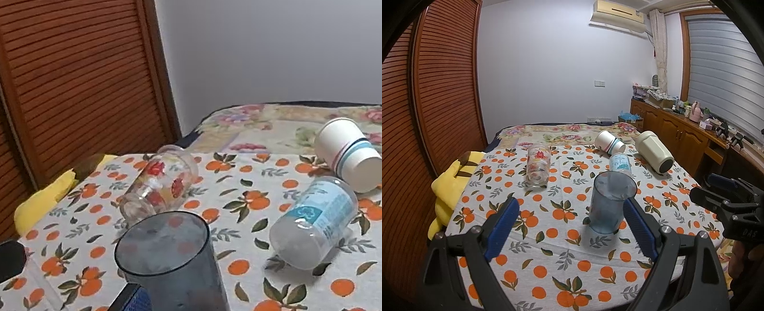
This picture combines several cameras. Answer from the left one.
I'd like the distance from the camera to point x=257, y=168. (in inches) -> 19.6 in
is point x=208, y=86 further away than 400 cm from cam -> no
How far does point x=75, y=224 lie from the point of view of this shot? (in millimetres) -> 478 mm
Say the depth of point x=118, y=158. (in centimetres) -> 65.2 cm
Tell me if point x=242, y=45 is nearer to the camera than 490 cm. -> yes
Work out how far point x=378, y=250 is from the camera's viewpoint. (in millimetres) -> 293 mm
